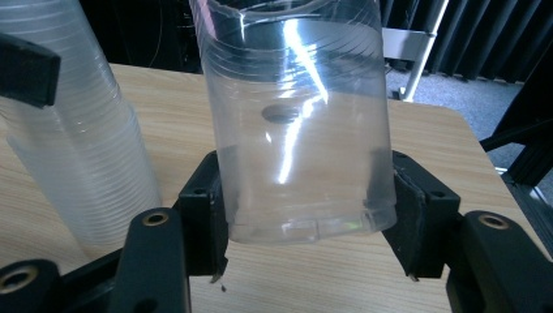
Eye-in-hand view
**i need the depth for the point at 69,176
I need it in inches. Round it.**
About 7 inches

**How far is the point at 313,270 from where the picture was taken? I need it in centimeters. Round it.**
About 21 centimeters

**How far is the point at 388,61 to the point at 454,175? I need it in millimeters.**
About 1918 millimeters

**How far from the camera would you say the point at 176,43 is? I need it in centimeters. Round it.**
About 147 centimeters

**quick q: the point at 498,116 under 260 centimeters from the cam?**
Yes

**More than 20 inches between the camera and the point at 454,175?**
No

